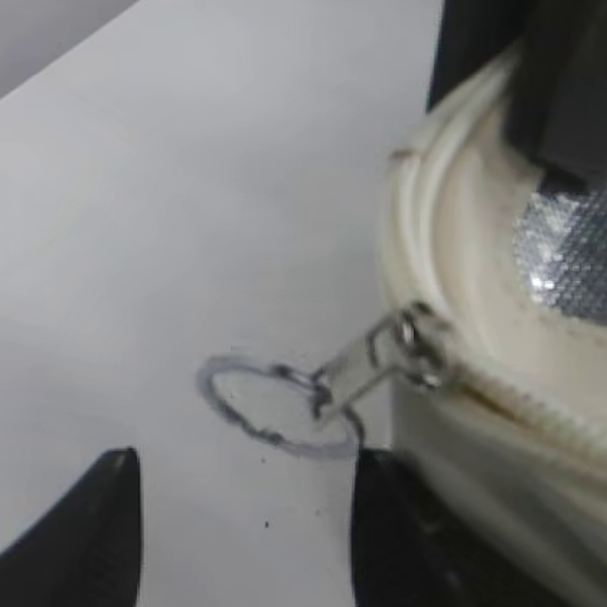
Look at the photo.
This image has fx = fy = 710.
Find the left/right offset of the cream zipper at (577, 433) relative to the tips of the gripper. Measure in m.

Right 0.032 metres

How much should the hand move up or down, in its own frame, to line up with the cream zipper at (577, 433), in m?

Up 0.038 metres

